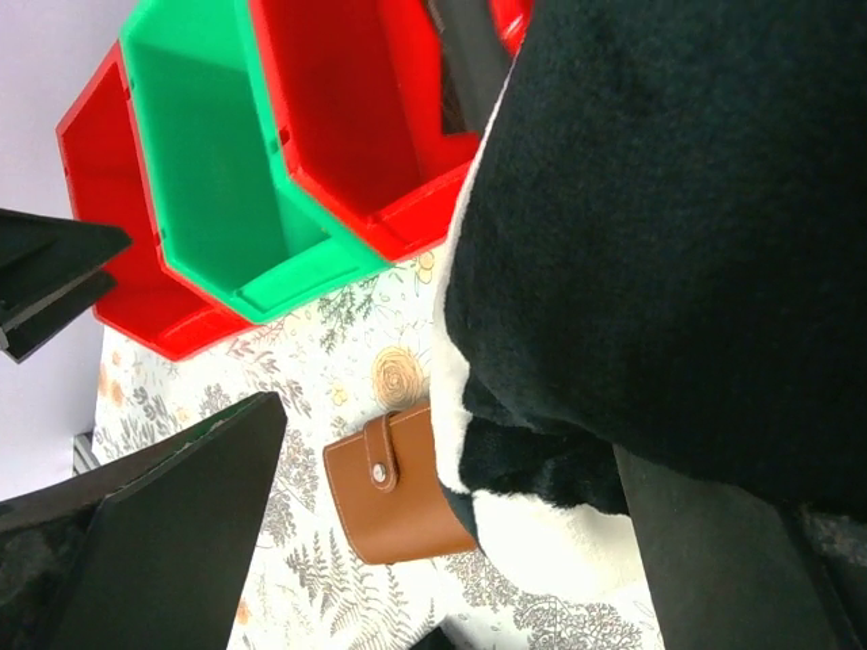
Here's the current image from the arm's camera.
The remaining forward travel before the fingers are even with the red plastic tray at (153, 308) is 0.20 metres.
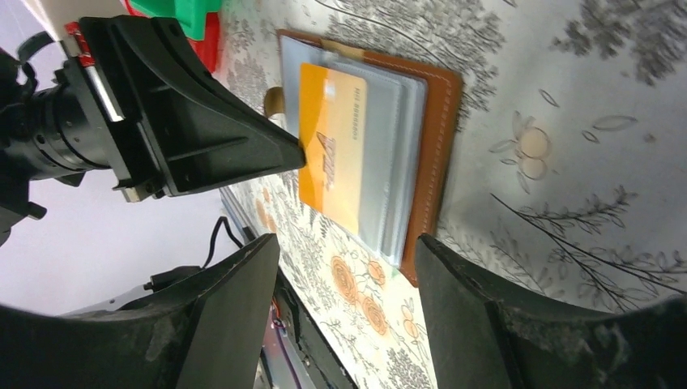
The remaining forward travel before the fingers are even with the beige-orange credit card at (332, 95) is 0.07 metres.
